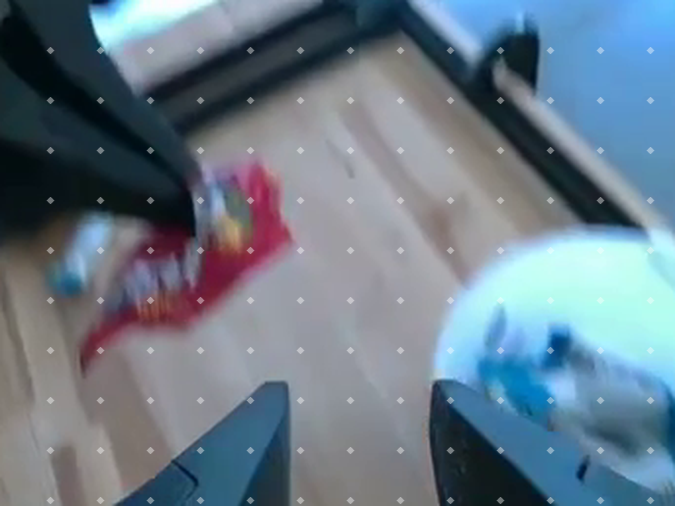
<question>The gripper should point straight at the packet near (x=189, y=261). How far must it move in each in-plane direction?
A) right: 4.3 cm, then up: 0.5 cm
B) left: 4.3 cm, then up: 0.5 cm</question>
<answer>B</answer>
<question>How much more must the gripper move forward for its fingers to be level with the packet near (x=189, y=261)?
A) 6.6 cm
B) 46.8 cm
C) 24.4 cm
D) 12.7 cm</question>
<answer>A</answer>
